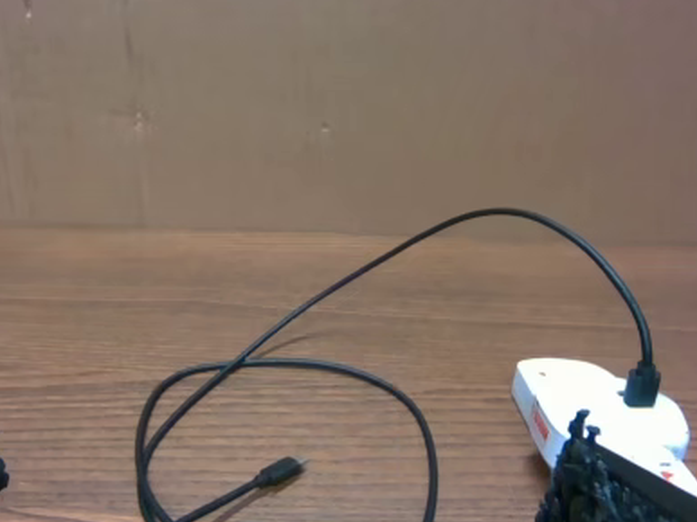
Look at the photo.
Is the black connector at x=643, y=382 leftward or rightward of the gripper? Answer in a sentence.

For the black connector at x=643, y=382, it's right.

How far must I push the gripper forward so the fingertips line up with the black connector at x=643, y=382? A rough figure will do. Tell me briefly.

About 165 mm along the axis.

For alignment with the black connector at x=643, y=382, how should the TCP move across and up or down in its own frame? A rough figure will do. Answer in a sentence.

You'd move 184 mm to the right and 108 mm down.

